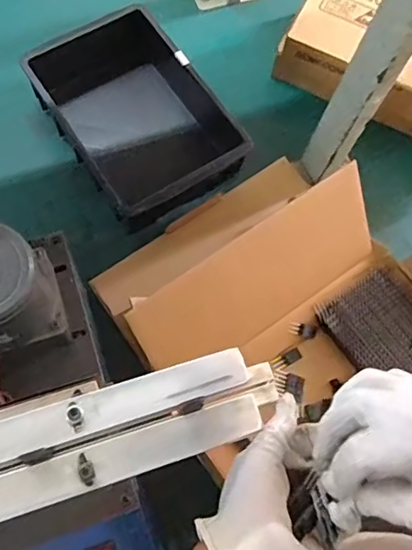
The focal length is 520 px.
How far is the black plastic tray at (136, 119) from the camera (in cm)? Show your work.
Opposite edges: (77, 29), (194, 199)
Actual size ≈ 29.4 cm
Size in pixels = √((194 − 77)² + (199 − 29)²) = 206 px
Distance from the camera = focal length × actual size / size in pixels = 520 × 29.4 / 206 = 74.2 cm
